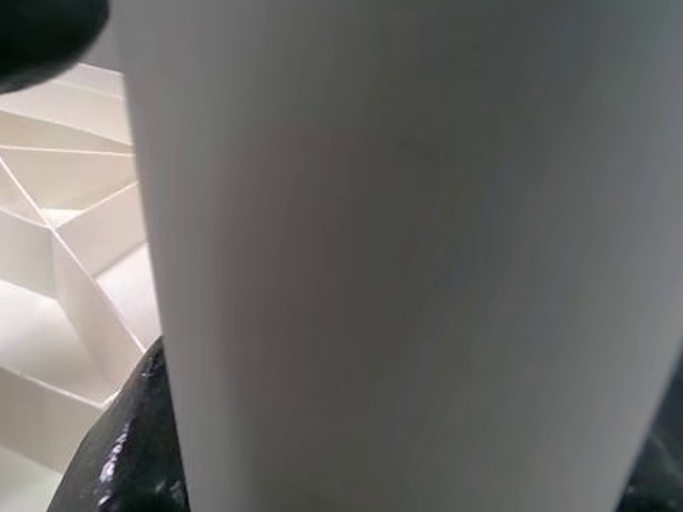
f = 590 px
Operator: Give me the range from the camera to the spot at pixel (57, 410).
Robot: Roughly 198 millimeters from the viewpoint.
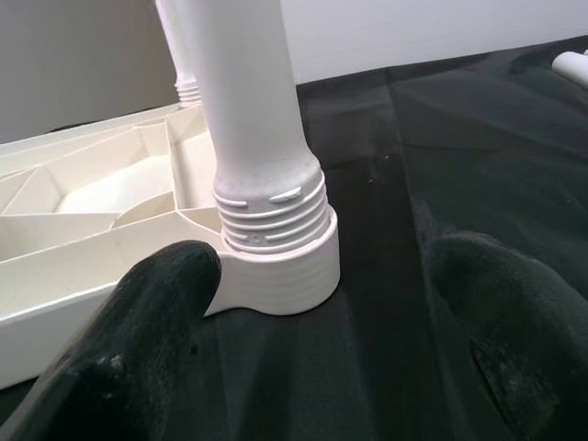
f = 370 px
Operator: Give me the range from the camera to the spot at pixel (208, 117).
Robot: Roughly 143 millimeters from the viewpoint.
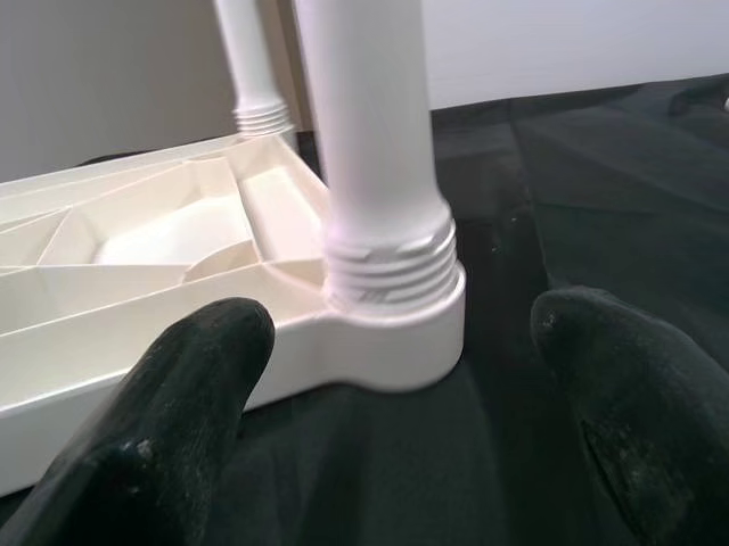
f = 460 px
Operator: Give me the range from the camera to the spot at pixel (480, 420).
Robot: Roughly 183 millimeters from the viewpoint.
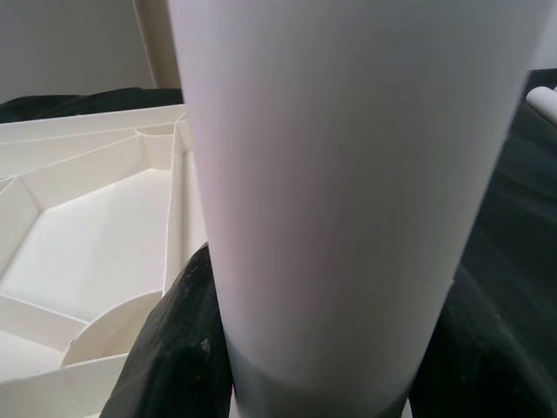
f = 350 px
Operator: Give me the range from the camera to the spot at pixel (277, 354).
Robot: Roughly 56 millimeters from the viewpoint.
